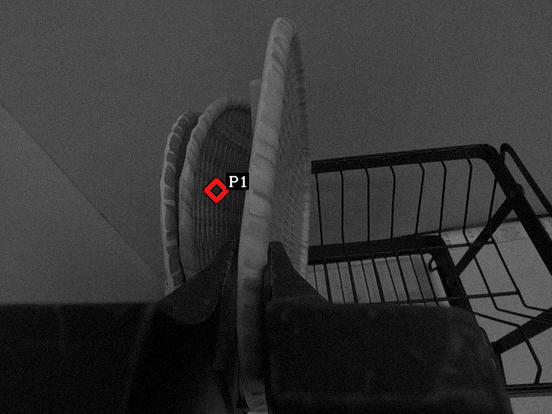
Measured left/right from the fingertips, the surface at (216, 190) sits 0.028 meters left.
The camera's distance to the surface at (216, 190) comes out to 0.210 meters.
